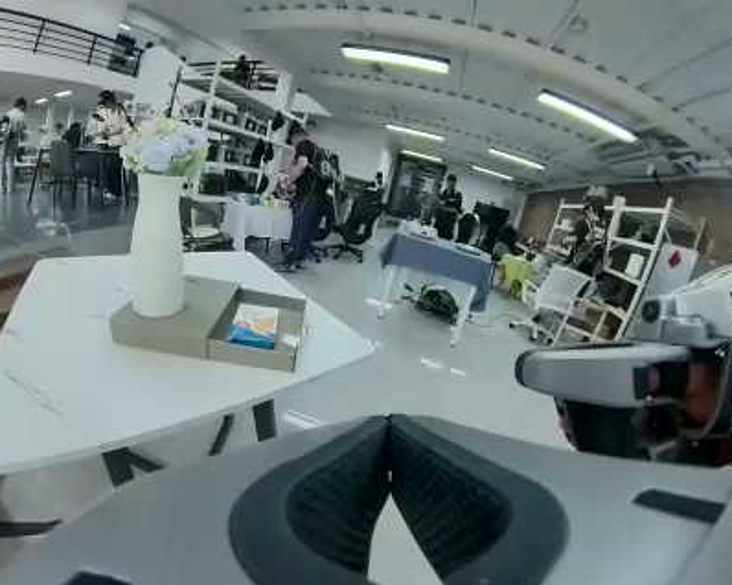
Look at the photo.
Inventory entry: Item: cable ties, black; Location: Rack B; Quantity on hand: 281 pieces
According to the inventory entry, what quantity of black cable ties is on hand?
The quantity of black cable ties on hand is 281 pieces.
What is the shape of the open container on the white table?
Rectangular and shallow
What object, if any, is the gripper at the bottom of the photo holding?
Nothing
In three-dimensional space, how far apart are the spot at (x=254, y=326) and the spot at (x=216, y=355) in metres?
0.11
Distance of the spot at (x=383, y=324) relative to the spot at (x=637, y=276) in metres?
2.97
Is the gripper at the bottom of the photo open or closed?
The gripper is closed, with the tips of its fingers meeting.
